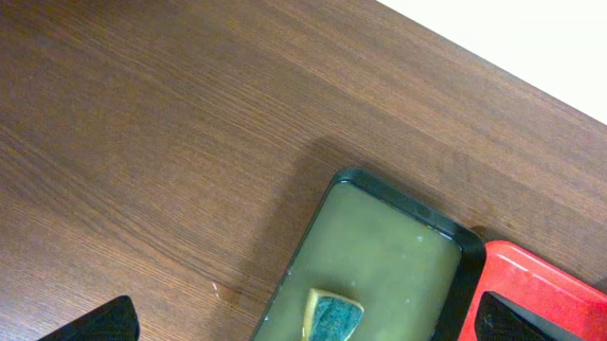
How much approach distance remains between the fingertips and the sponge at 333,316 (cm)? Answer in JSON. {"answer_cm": 18.1}
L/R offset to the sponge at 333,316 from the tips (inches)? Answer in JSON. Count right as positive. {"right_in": 0.9}
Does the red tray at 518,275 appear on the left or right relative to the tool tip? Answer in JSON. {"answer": "right"}
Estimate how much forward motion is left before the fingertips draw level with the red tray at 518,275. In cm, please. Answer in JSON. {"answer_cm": 25.4}
